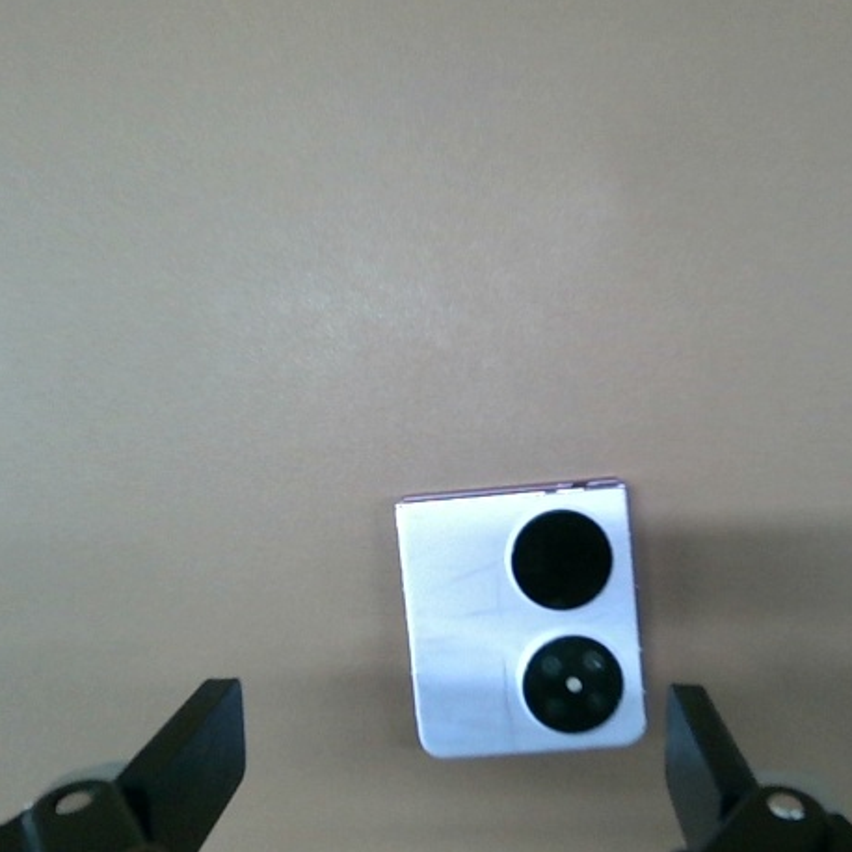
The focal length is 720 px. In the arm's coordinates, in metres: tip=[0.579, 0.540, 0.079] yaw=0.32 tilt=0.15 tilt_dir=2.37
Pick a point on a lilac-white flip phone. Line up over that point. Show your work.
Lilac-white flip phone: pixel (518, 618)
Spot straight below the gripper: (485, 635)
Error right in the image ≈ 0.010 m
Error up in the image ≈ 0.005 m
Image right, in the arm's axes = (cos(yaw), sin(yaw)) = (cos(0.32), sin(0.32)) = (0.949, 0.315)
Image up, in the arm's axes = (-sin(yaw), cos(yaw)) = (-0.315, 0.949)
Move = error right * image right + error up * image up = 0.010 * (0.949, 0.315) + 0.005 * (-0.315, 0.949) = (0.008, 0.008) m
New position = tip + move = (0.579, 0.540) + (0.008, 0.008) = (0.587, 0.548) m
Length of the move = sqrt(0.008^2 + 0.008^2) = 0.011 m
Lined up to begin with (within 0.02 m)? 0.011 < 0.02, so yes
